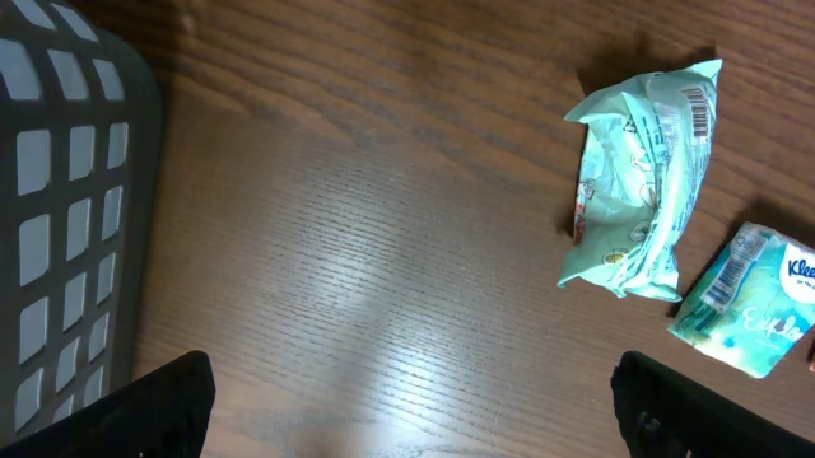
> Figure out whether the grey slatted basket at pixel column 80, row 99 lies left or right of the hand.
left
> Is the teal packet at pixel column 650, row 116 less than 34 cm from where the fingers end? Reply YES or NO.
YES
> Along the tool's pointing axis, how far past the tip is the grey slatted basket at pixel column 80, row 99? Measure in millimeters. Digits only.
94
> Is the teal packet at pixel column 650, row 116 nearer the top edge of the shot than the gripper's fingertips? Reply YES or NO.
YES
